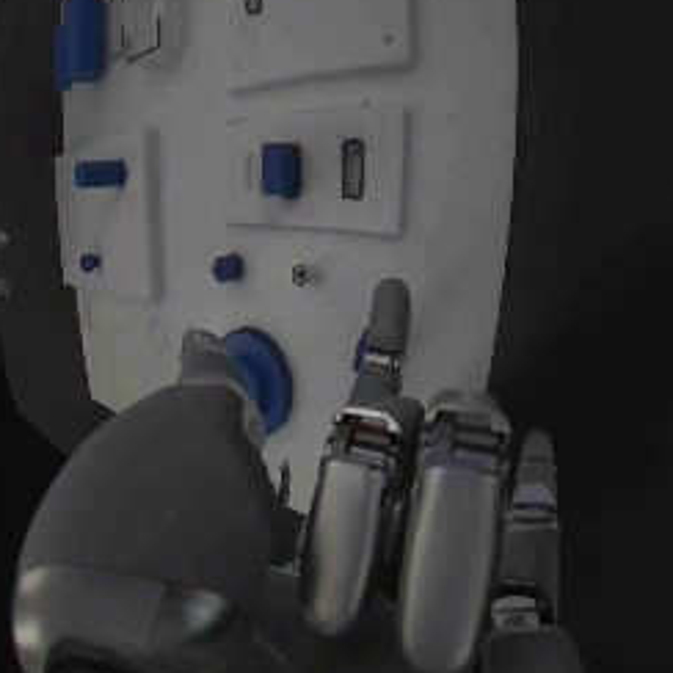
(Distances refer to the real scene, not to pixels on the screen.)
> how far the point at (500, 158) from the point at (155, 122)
0.231 meters
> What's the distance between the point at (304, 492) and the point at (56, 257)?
0.354 meters
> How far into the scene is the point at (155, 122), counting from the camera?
0.242 meters
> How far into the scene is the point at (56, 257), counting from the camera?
0.353 meters
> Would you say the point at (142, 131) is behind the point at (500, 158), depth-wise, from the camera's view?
yes
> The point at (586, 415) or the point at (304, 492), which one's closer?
the point at (586, 415)
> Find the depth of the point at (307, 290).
0.222 meters
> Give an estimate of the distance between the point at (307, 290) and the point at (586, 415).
0.163 meters
